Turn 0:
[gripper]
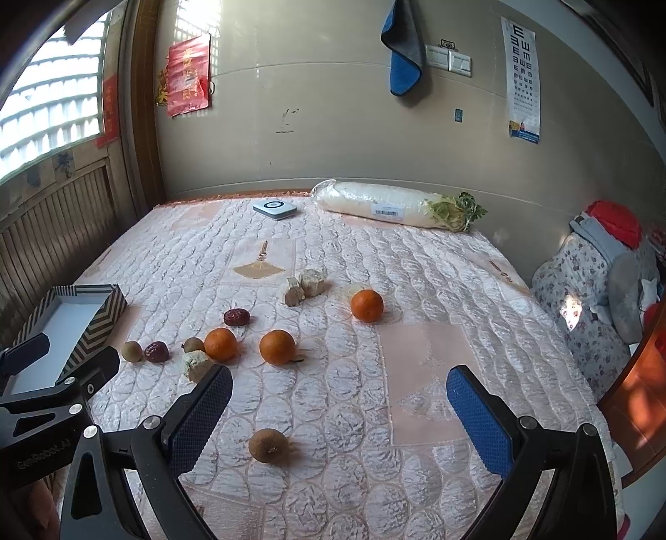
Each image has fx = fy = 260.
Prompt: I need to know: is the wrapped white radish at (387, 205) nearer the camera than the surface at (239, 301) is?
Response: no

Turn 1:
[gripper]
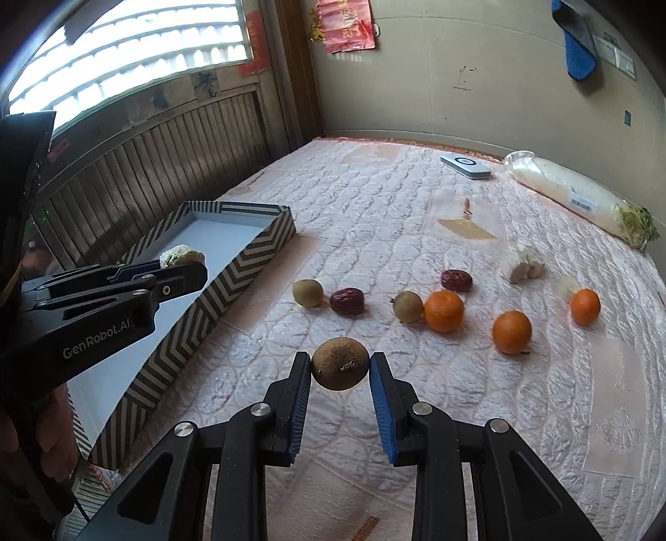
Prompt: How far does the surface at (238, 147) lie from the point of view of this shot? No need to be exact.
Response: 55 centimetres

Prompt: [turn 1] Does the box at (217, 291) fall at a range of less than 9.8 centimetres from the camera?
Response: no

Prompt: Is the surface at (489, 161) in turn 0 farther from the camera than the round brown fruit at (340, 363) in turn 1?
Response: yes

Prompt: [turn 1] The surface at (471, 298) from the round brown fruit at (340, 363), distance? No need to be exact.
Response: 15 centimetres

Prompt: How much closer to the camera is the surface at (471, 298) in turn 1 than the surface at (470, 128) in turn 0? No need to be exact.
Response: 44 centimetres

